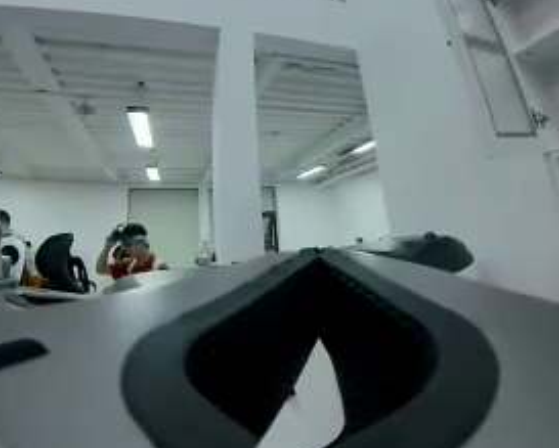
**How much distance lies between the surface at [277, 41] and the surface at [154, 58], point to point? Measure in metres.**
1.19 m

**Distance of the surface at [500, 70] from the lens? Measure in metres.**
0.62 m

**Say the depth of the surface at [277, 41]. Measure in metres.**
1.74 m

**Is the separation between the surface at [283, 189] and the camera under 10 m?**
yes

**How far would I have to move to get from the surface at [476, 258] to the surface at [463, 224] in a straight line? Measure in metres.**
0.16 m

